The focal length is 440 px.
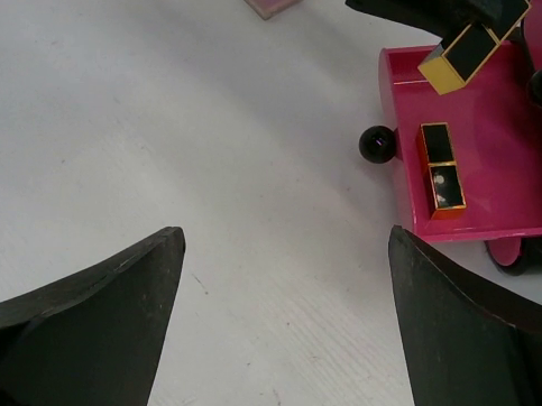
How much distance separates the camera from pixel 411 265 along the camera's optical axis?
4.74 inches

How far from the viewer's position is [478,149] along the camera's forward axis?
13.72 inches

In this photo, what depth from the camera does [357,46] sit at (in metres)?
0.48

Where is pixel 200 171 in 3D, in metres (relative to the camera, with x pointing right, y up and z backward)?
(-0.065, 0.030, -0.417)

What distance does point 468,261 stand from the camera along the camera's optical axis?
1.266 feet

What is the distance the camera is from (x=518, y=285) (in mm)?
377

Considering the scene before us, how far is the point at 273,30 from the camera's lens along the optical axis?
0.48 meters

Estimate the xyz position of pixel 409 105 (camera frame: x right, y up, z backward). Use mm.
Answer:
(119, 84, -368)

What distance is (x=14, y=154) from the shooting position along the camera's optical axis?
42.1 centimetres

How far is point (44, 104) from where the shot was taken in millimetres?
442

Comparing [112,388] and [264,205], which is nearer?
[112,388]

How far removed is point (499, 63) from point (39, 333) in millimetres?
399

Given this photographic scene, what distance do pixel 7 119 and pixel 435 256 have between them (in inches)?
17.59

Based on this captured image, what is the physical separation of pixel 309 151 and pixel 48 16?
1.060 feet

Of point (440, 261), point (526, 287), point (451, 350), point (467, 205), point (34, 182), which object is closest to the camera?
point (451, 350)

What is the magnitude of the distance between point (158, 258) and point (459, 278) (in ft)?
0.27

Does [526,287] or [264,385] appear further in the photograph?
[526,287]

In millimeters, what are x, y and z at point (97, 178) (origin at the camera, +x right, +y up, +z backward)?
(-158, 22, -413)

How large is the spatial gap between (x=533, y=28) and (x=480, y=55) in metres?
0.12

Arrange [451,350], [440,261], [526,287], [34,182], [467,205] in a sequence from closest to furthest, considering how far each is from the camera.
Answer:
[451,350] → [440,261] → [467,205] → [526,287] → [34,182]

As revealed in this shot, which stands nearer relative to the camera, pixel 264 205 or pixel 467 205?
pixel 467 205

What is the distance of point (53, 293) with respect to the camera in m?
0.09
